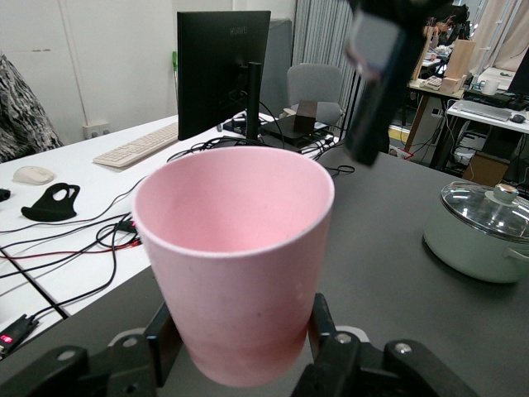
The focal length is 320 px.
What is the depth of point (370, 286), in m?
0.684
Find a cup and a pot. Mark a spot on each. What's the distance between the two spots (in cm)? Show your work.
Cup: pixel (232, 219), depth: about 15.6 cm
Pot: pixel (476, 227), depth: about 66.4 cm
Difference in the image plane: about 45.7 cm
Depth difference = 66.4 - 15.6 = 50.8 cm
Straight-line distance = sqrt(difference in the image plane^2 + depth difference^2) = sqrt(45.7^2 + 50.8^2) = 68.3 cm
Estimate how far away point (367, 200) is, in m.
0.976
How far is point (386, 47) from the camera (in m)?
0.218
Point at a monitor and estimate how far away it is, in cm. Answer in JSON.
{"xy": [221, 43], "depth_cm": 88.0}
